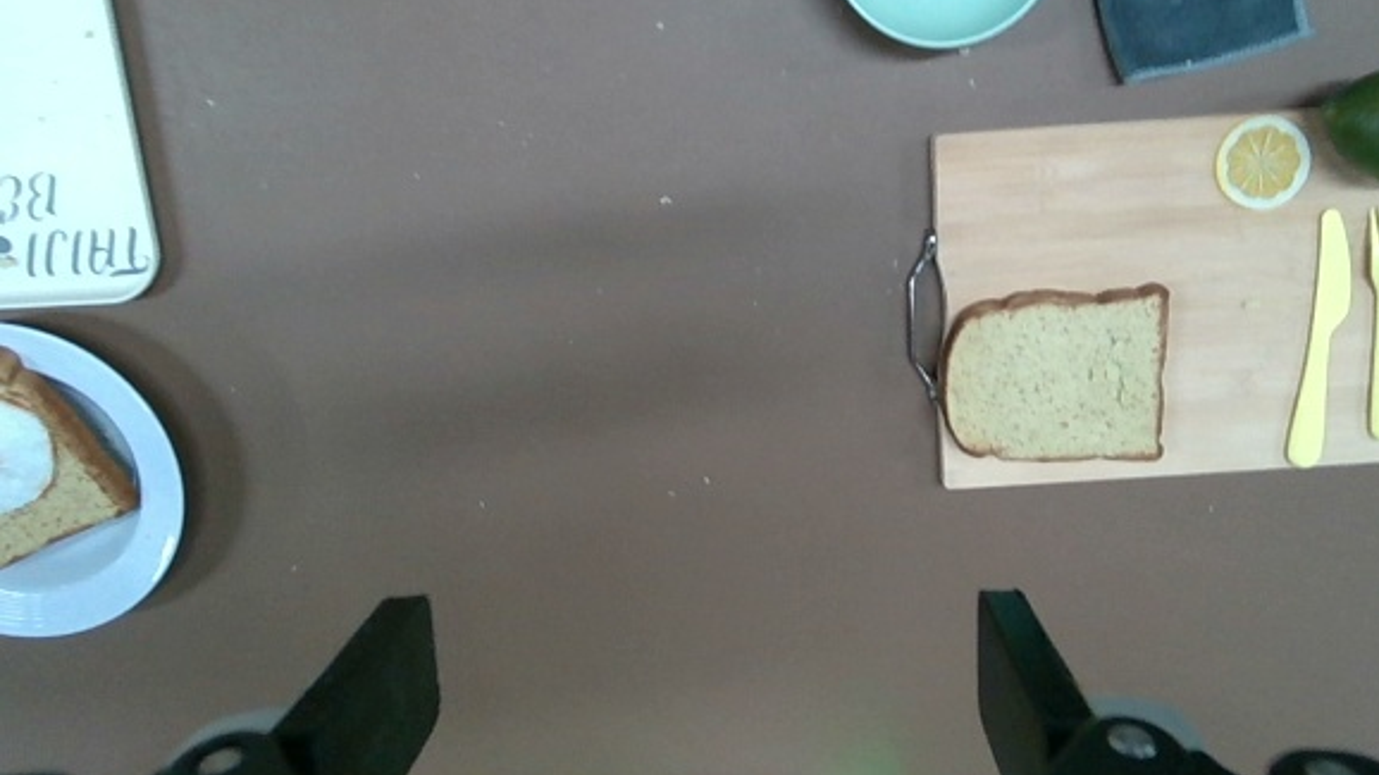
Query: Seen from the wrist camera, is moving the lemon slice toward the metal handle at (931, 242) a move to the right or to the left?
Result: Left
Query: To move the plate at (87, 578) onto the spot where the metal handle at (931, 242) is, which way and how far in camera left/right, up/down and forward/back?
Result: Right by 22.1 inches / up by 8.8 inches / back by 0.9 inches
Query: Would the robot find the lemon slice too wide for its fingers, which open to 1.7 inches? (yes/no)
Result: Yes
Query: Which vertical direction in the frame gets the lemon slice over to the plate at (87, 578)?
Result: Down
